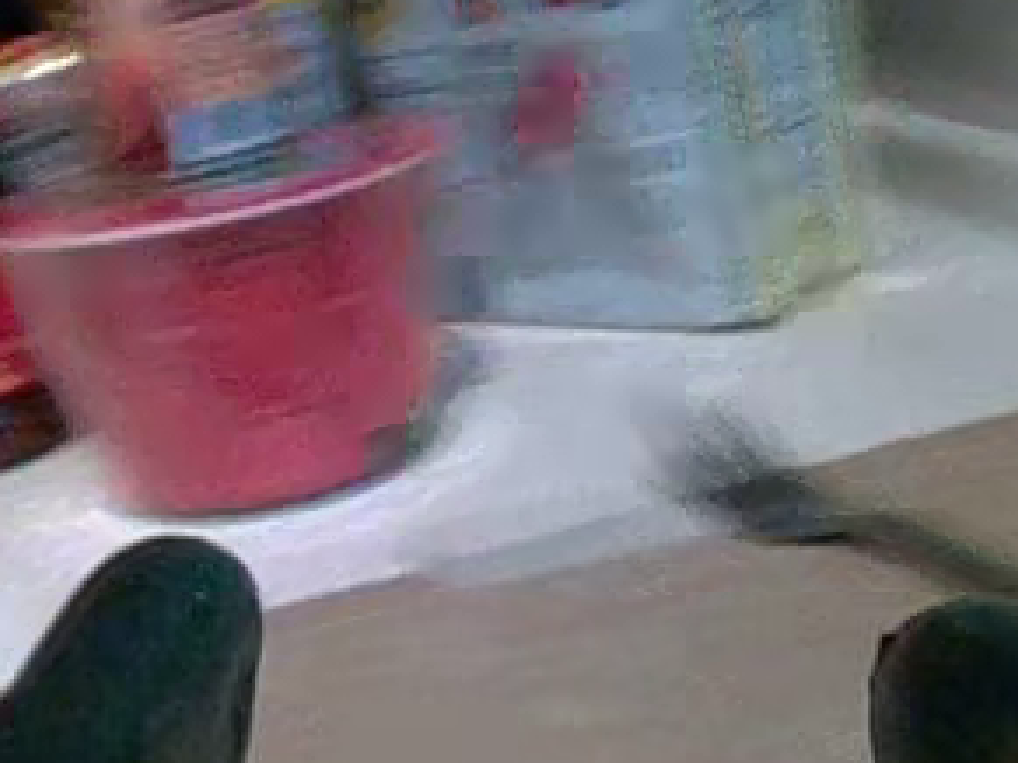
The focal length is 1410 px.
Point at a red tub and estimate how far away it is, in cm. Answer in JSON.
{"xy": [239, 334], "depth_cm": 35.9}
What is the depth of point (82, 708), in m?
0.077
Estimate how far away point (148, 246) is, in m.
0.345
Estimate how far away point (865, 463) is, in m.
0.346
